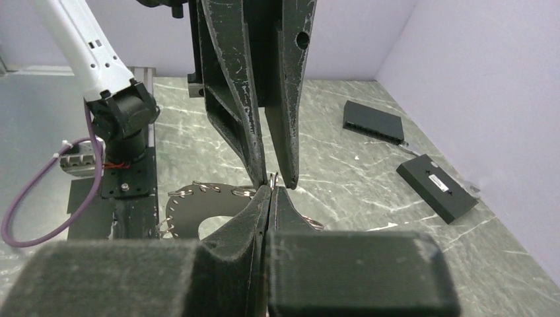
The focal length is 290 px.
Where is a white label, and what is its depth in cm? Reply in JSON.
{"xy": [432, 177], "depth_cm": 65.2}
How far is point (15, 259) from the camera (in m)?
0.376
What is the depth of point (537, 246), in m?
0.589
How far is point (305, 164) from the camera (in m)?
0.624
